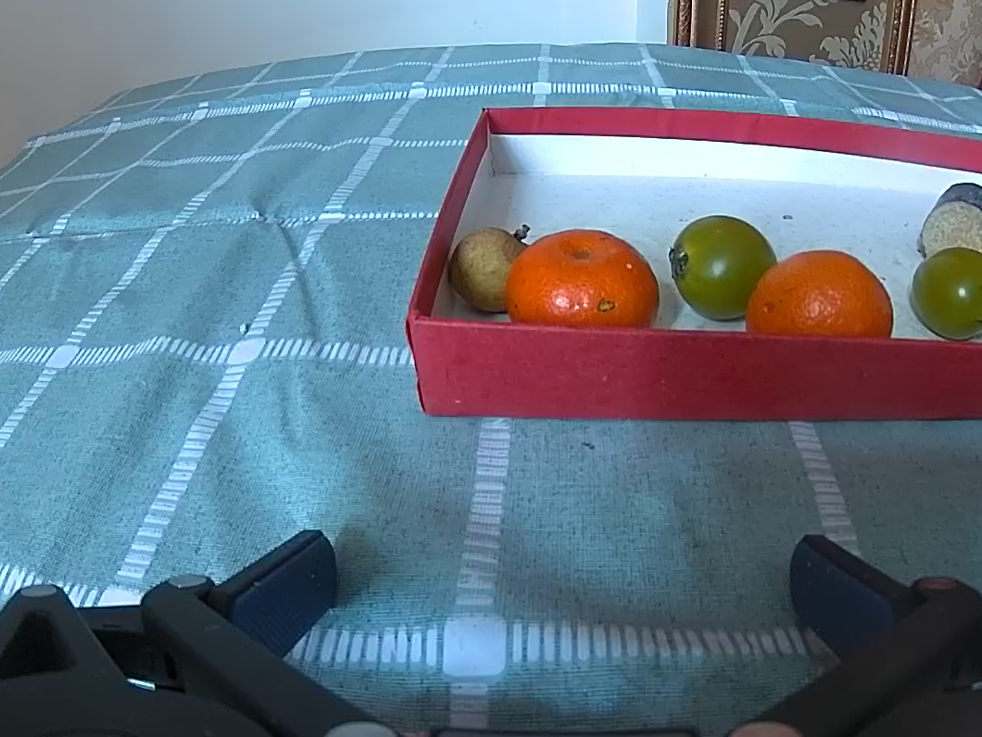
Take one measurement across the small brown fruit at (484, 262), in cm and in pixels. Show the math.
True span: about 2.7 cm
Edge pixels: (471, 305), (495, 227)
Span in the image = sqrt((495 - 471)^2 + (305 - 227)^2) = 82 px
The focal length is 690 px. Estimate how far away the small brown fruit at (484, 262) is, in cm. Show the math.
Distance = focal length * true span / span in the image = 690 * 2.7 / 82 = 22.7 cm
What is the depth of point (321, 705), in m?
0.066
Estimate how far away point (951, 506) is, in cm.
16.5
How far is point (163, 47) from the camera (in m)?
0.707
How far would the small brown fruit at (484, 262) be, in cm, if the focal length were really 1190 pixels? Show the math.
Distance = focal length * true span / span in the image = 1190 * 2.7 / 82 = 39.2 cm
